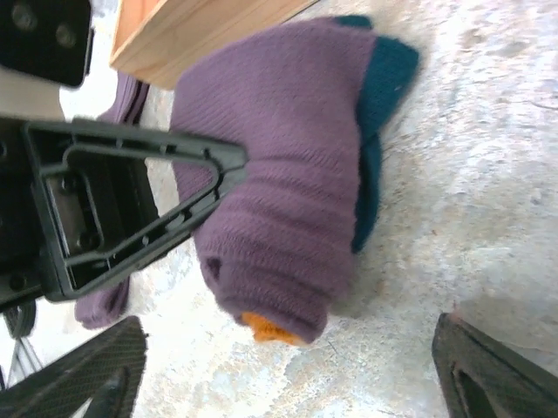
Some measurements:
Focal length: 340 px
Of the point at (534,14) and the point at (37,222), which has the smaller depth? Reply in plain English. The point at (534,14) is nearer the lens.
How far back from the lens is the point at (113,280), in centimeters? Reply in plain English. It's about 12.4cm away.
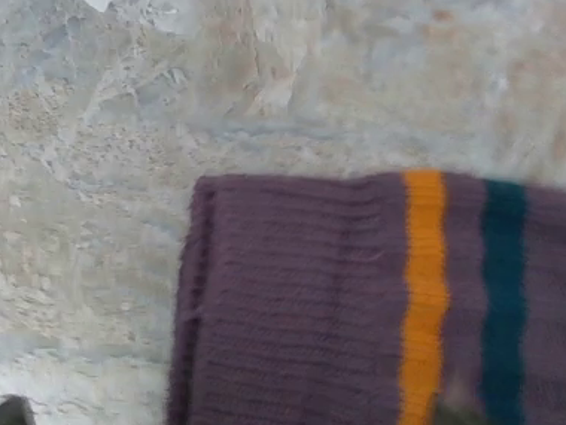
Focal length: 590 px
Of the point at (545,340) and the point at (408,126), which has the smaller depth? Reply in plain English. The point at (545,340) is nearer the lens.
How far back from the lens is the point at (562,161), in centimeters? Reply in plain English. It's about 16.6cm away.
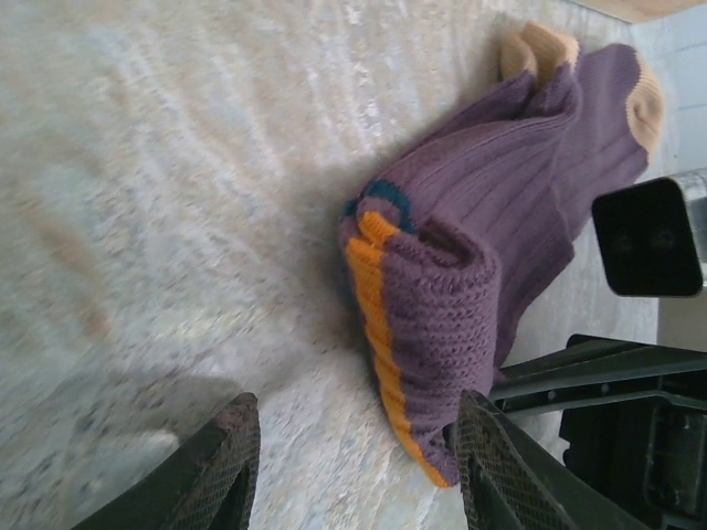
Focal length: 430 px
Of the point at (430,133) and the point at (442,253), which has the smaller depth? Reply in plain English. The point at (442,253) is nearer the lens.
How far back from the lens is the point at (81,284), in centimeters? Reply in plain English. It's about 7.5cm away.
